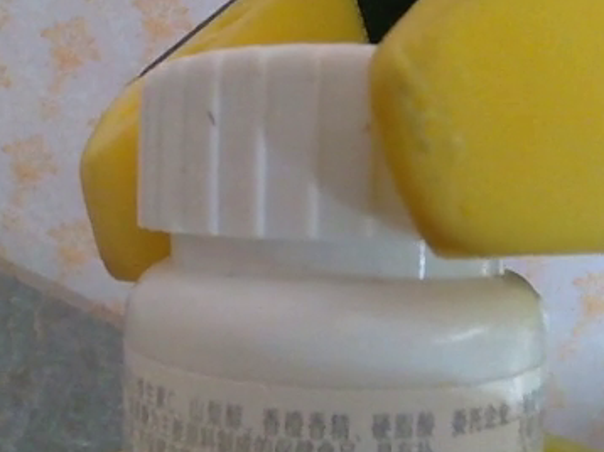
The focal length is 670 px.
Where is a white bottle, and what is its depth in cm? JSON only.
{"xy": [333, 380], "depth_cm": 5.2}
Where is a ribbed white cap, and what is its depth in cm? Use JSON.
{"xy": [257, 144], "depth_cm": 5.3}
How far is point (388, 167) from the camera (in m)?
0.051
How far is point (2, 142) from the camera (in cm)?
65.9
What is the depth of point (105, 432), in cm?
49.0
